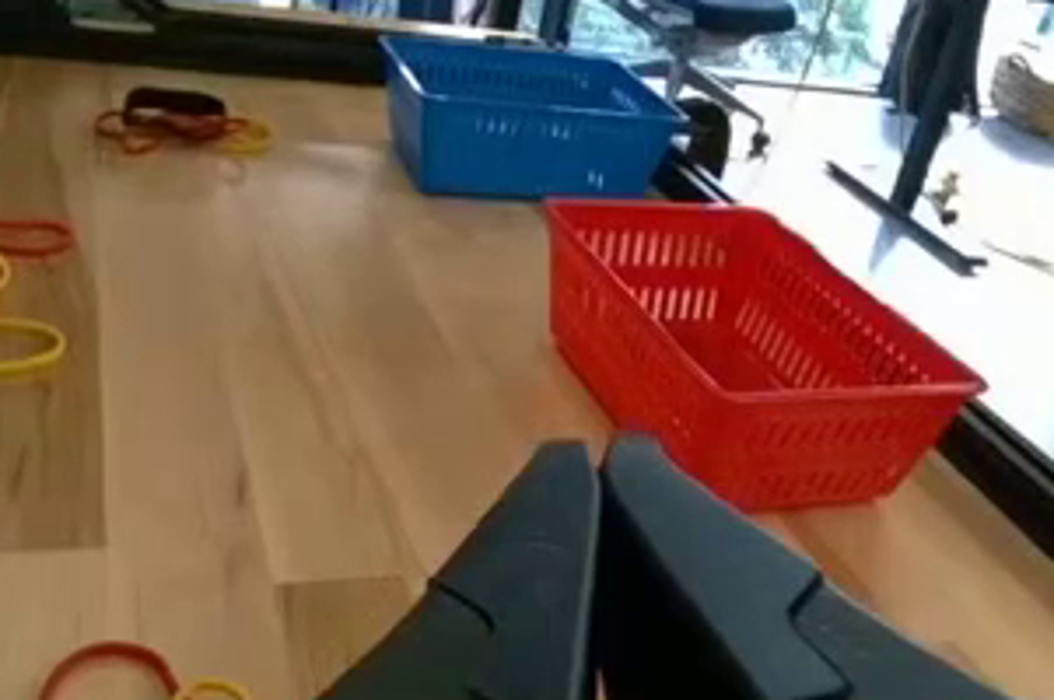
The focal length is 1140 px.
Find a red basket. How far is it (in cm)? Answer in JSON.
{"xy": [737, 348], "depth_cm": 50.1}
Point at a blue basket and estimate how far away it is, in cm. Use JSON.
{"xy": [527, 120], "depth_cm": 58.7}
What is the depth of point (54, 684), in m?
0.27
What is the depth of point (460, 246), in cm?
55.3
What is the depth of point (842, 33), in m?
3.96
